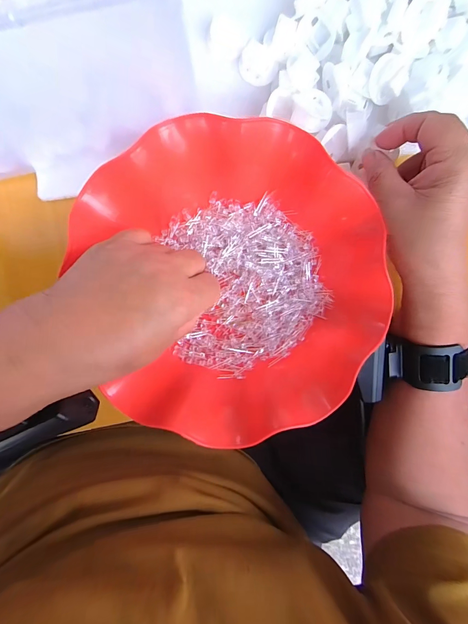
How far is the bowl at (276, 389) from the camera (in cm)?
23.5
